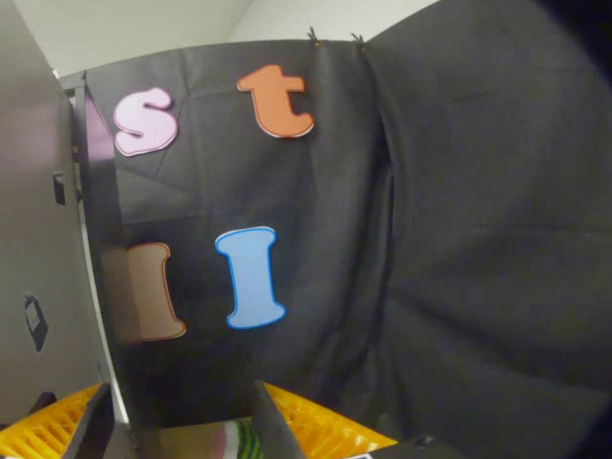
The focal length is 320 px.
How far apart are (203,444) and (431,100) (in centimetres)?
121.0

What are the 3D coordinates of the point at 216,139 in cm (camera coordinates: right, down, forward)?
(-22.8, -28.7, 83.6)

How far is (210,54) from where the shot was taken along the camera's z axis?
2.763 ft

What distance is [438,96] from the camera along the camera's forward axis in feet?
2.522

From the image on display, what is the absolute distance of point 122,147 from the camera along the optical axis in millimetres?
784

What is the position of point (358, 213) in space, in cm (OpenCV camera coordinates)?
(14.9, -5.1, 89.4)

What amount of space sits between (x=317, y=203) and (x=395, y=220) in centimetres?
24.7

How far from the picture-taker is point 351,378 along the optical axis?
97.3 centimetres

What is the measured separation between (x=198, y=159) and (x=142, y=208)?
0.219 m

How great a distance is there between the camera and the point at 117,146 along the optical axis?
781mm

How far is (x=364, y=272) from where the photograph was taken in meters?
0.933

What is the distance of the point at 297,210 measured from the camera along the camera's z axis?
0.883 metres

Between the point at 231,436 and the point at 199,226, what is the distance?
0.618 meters

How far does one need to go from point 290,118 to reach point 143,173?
449 mm

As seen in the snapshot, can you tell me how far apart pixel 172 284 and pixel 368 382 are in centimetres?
74.6

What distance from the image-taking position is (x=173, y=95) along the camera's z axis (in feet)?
2.677

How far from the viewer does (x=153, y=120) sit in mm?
804

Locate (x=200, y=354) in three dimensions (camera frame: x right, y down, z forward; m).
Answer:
(-0.281, 0.411, 0.822)
